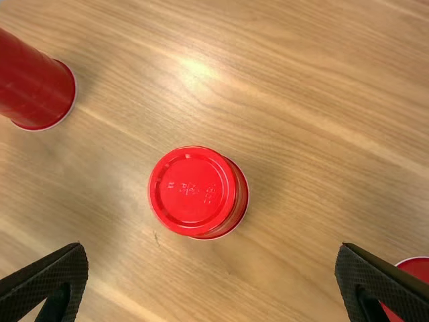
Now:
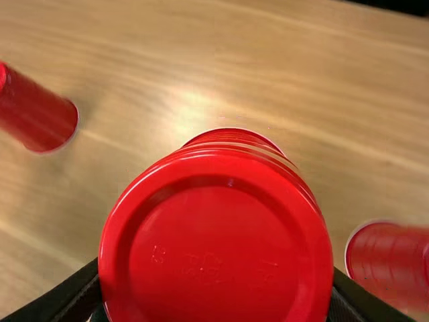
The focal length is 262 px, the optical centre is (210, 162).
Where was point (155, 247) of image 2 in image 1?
moved
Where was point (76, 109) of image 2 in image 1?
[73, 78]
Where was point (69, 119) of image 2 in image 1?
[65, 90]
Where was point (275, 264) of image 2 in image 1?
moved
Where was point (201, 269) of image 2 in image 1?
moved
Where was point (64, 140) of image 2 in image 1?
[58, 116]
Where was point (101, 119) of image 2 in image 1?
[104, 94]
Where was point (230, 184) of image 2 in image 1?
moved
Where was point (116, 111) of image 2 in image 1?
[123, 86]
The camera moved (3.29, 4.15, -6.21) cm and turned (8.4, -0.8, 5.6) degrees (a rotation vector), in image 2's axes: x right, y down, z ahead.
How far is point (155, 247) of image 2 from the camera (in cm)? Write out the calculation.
Match in image 1: it moved, so can't triangulate
Depth: about 7.2 cm
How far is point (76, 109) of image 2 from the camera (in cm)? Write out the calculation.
Match in image 1: (73, 78)
Lens distortion: small
Corrected for the turn = (73, 78) rotated by (-8.4, 0.8, -5.6) degrees = (76, 132)
Disparity in y = 132 - 109 = 23 px
Pixels from centre = 132 - 162 = -30 px
Depth = (focal length * move down - pixels from centre * move ahead) / disparity = (262 * 4.15 - (-30) * (-6.21)) / 23 = (1087.3 - 186.3) / 23 = 901 / 23 = 39.2 cm
